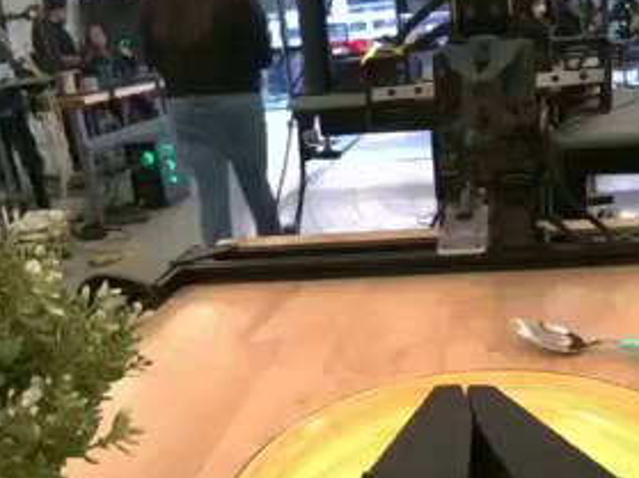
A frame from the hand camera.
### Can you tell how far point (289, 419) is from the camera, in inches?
about 19.5 in

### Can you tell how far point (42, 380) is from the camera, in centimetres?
about 27.0 cm

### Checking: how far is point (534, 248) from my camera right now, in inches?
about 28.4 in

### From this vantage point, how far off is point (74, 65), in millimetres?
about 4691 mm

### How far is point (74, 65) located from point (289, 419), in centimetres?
about 457.7 cm

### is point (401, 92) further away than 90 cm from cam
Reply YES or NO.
YES

